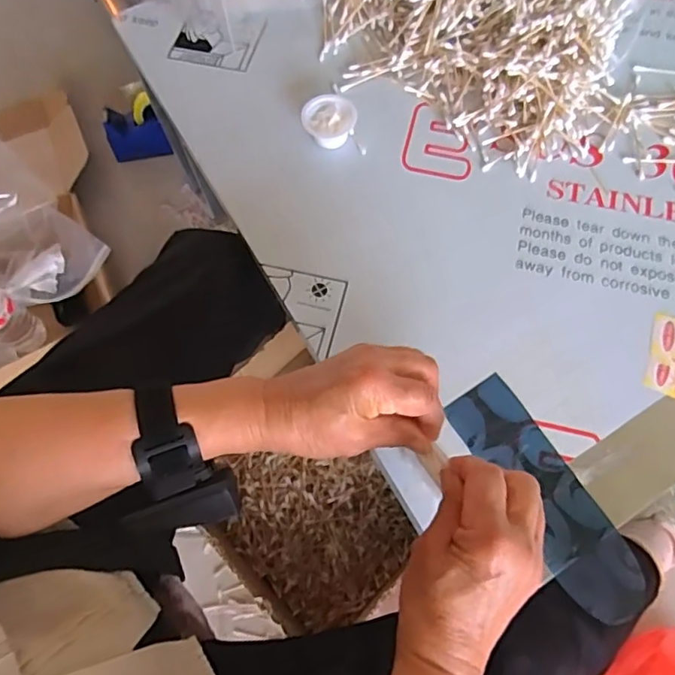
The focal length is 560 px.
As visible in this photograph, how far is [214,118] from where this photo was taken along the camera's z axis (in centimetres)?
59.1

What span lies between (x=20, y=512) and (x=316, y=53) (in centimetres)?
52.2

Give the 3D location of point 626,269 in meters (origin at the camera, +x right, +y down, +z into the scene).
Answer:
(0.269, -0.063, 0.504)

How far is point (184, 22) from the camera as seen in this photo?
627mm

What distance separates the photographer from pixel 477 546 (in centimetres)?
30.7

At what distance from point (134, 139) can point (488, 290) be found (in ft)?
2.73

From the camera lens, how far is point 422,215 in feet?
1.77

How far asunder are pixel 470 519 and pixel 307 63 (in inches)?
19.96

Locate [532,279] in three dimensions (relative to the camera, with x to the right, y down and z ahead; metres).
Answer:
(0.181, -0.054, 0.505)

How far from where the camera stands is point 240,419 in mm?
348

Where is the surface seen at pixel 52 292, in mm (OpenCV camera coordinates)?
(-482, -78, 969)

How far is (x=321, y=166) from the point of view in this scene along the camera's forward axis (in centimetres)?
56.5

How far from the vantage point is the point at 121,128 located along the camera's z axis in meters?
1.05

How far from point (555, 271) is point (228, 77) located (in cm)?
40.7

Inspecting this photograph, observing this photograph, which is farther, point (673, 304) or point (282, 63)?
point (282, 63)

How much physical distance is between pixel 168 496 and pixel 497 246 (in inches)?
13.89

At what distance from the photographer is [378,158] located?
55.8cm

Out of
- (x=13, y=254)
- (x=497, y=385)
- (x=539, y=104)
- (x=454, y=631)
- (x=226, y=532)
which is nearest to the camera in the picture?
(x=454, y=631)

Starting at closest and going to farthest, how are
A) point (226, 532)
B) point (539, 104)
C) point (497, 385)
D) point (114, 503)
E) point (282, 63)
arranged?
point (114, 503), point (497, 385), point (539, 104), point (282, 63), point (226, 532)

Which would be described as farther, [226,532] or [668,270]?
[226,532]

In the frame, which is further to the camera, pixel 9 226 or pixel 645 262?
pixel 9 226

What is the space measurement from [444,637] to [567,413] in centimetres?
22.8

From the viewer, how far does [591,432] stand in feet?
1.49
